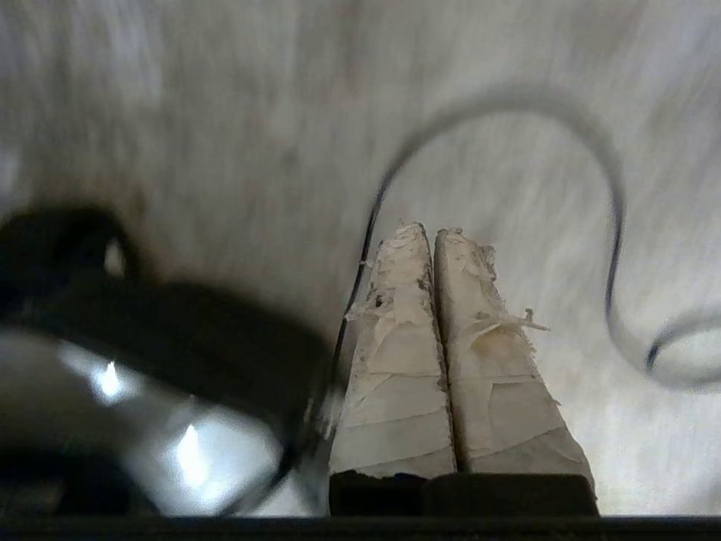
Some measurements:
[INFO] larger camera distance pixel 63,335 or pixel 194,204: pixel 194,204
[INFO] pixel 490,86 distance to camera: 43 cm
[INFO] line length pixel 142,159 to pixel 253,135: 12 cm
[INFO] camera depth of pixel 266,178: 48 cm
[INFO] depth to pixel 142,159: 49 cm
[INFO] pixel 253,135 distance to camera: 47 cm
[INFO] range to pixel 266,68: 44 cm
